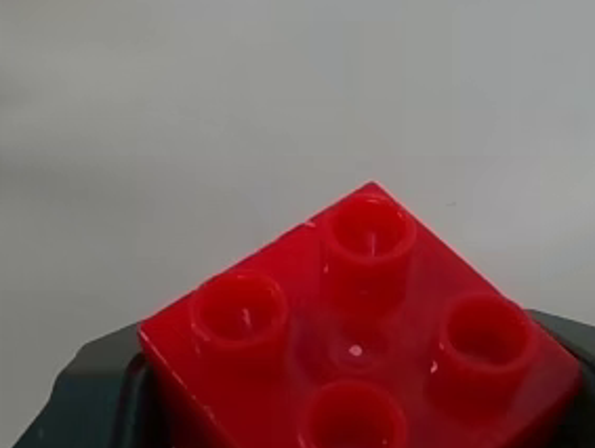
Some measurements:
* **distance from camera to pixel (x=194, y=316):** 79 millimetres
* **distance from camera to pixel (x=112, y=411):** 73 millimetres
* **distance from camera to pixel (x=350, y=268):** 82 millimetres
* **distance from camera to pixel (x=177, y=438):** 89 millimetres
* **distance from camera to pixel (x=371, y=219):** 89 millimetres
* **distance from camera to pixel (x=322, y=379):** 79 millimetres
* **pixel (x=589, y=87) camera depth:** 193 millimetres
